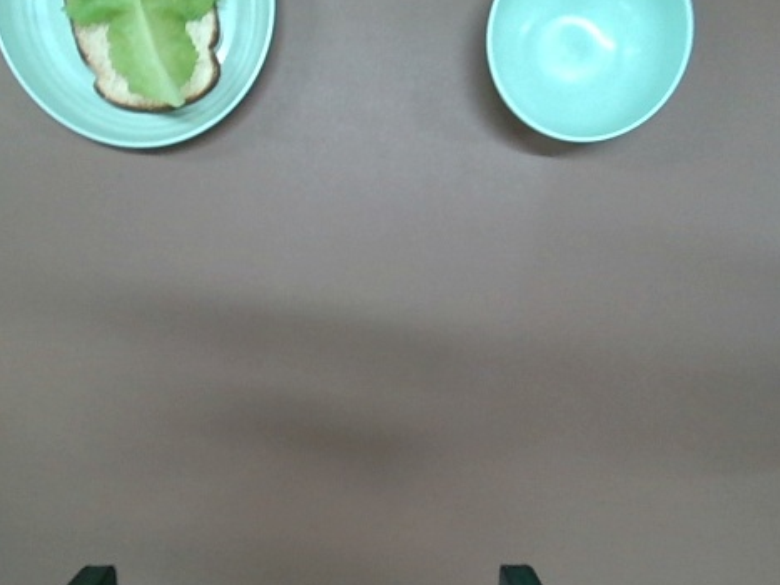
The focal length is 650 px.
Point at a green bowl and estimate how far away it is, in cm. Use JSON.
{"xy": [592, 17], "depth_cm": 45.9}
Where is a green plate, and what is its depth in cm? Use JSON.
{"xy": [32, 27], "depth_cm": 46.1}
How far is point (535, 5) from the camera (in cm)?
45.2
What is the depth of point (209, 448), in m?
0.543
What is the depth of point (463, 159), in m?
0.494
